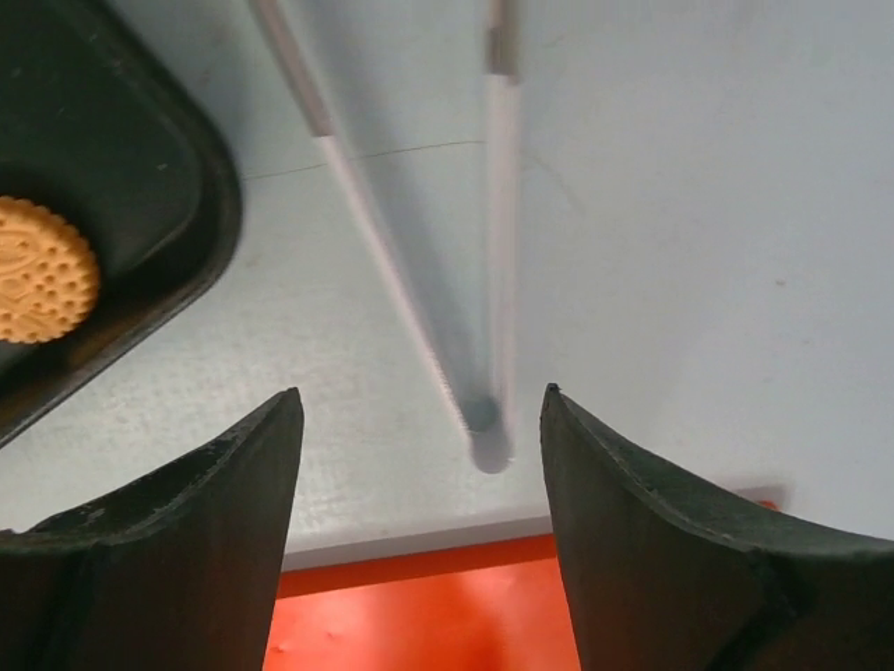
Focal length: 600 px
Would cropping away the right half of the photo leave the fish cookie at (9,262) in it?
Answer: yes
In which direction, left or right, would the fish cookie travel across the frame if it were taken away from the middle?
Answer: left
